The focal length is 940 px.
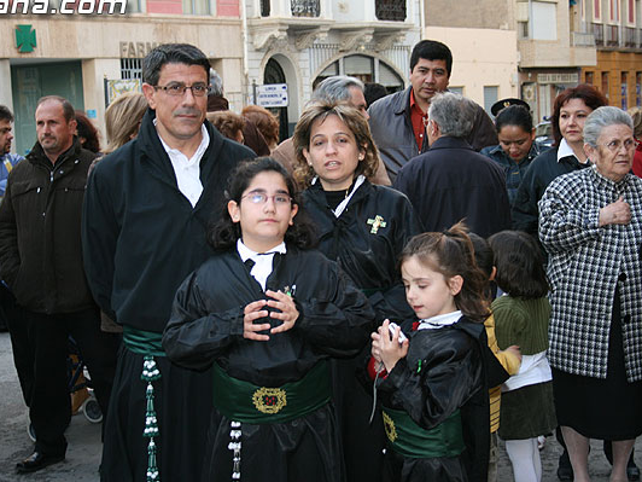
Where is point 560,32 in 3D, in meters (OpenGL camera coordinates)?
(10.64, 9.27, -42.00)

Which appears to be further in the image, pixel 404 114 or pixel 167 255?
pixel 404 114

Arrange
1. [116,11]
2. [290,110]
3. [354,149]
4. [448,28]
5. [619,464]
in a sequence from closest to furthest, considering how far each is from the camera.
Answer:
[354,149], [619,464], [116,11], [290,110], [448,28]

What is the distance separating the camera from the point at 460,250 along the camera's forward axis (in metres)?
3.83

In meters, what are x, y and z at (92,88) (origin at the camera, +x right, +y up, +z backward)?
(-5.82, 3.87, -24.02)

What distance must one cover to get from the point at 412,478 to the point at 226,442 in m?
0.77

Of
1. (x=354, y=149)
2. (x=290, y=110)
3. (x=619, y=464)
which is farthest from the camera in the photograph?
(x=290, y=110)

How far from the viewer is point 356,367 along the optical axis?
408 cm

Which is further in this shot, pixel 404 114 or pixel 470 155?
pixel 404 114

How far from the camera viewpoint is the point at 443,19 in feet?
123

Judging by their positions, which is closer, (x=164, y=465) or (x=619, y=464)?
(x=164, y=465)

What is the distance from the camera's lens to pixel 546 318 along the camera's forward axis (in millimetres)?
4800

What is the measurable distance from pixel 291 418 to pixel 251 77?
974 inches

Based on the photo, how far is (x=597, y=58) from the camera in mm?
45734

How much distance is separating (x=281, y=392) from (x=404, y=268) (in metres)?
0.75

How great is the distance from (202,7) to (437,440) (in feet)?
80.5

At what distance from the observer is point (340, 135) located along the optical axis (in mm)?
4222

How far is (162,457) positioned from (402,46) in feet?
99.7

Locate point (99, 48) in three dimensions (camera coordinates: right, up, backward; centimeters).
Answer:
(-560, 485, -2387)

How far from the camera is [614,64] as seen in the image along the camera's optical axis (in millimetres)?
47397

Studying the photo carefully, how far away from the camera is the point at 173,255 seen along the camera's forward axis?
13.0 ft

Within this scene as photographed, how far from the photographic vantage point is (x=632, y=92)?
161 feet

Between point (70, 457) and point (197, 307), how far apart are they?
9.91ft
